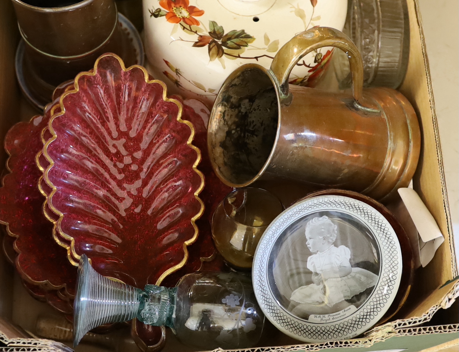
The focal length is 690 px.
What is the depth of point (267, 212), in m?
0.578
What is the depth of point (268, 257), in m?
0.523
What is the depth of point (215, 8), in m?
0.570
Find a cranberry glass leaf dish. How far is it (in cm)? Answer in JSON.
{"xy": [124, 173], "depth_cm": 61.4}
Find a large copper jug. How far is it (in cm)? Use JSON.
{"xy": [312, 126], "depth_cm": 51.7}
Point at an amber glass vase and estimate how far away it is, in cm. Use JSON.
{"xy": [243, 223], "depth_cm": 56.8}
